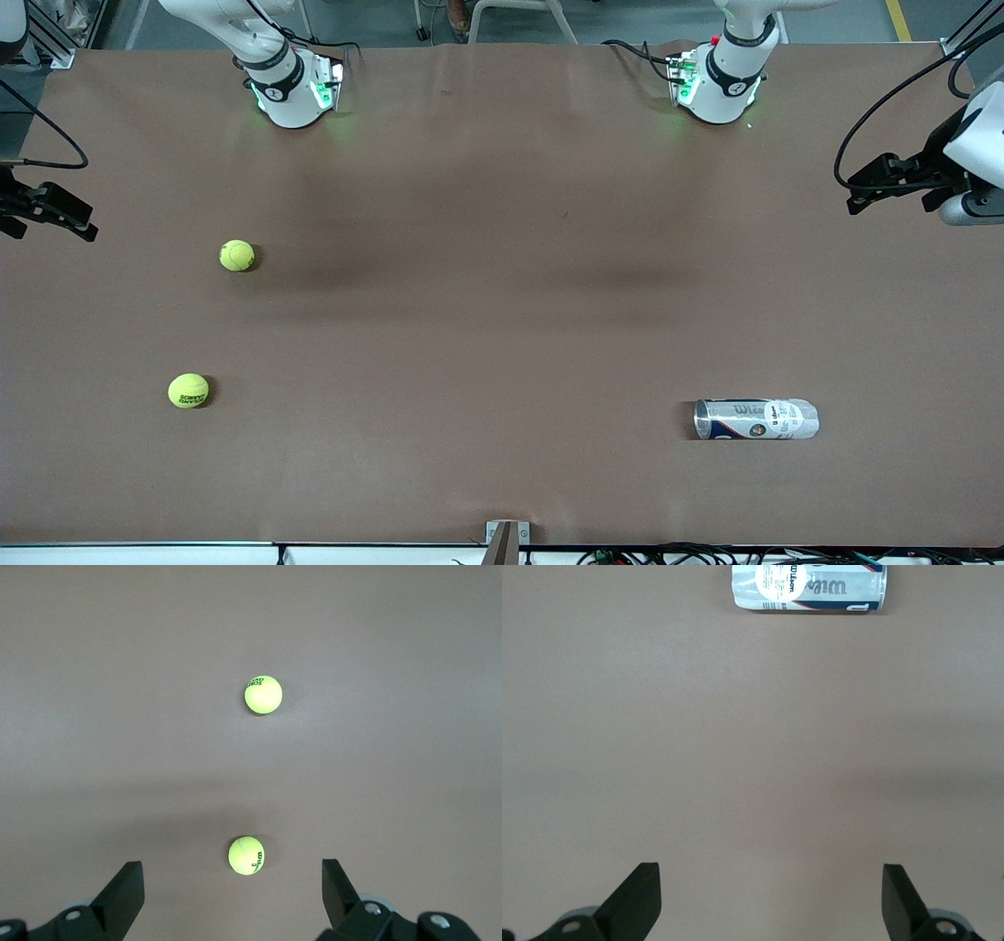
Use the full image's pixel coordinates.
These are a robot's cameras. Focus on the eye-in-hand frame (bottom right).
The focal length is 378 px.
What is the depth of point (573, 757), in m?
0.63
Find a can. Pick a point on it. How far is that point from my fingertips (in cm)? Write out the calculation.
Where the fingertips would meet: at (771, 884), depth ≈ 16.4 cm
Can: at (807, 583), depth ≈ 50.8 cm
Forward = object depth - fingertip depth = 50.8 - 16.4 = 34.4 cm
Right of the fingertips ≈ 2.8 cm
Down from the fingertips ≈ -27.8 cm
Total distance = √(forward² + right² + down²) = √(34.4² + 2.8² + (-27.8)²) = 44.3 cm
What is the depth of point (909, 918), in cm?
11.5
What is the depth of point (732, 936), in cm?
67.3
